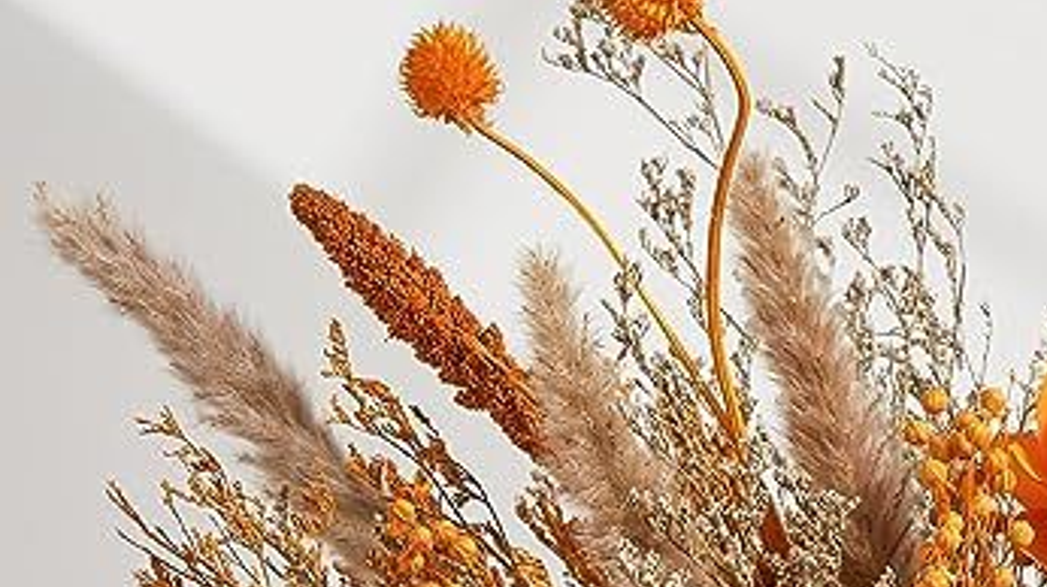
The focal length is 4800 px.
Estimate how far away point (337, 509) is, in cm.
146.2
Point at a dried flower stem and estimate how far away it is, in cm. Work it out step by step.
Pixel: (721, 222)
Endpoints: (712, 22), (736, 443)
Apparent span = sqrt((736 - 712)**2 + (443 - 22)**2) = 422 px
True span ~ 12.5 cm
Distance = focal length * true span / apparent span = 4800 * 12.5 / 422 = 142.2 cm
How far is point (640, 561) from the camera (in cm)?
142.2
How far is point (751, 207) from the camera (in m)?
1.48
